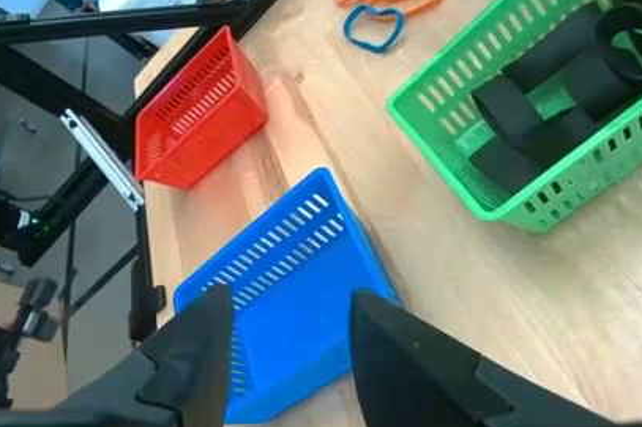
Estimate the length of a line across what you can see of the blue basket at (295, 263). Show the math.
Physical span ≈ 11.4 cm
Edges: (239, 235), (330, 381)
Span in pixels = √((330 − 239)² + (381 − 235)²) = 172 px
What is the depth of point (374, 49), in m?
0.422
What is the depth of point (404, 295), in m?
0.312
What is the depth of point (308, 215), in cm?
34.7
